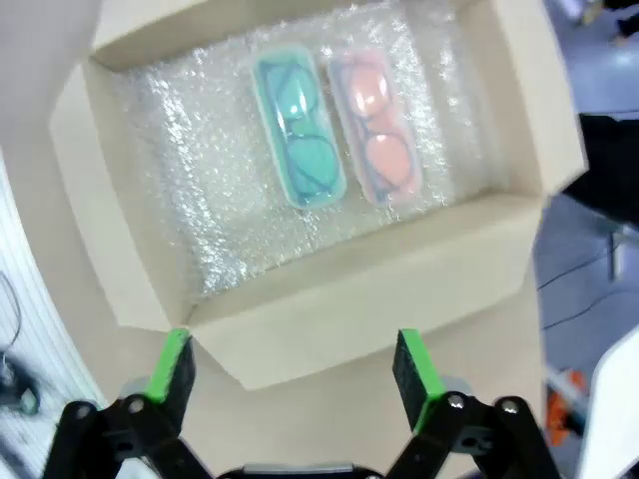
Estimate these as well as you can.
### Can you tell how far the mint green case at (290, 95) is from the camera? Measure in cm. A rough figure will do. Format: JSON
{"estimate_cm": 31}

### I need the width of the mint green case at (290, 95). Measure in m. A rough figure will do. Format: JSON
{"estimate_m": 0.06}

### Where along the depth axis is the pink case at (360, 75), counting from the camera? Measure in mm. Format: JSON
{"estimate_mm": 322}

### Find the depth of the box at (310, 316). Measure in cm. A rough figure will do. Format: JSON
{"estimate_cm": 31}

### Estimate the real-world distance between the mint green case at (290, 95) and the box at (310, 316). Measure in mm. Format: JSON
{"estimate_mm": 201}

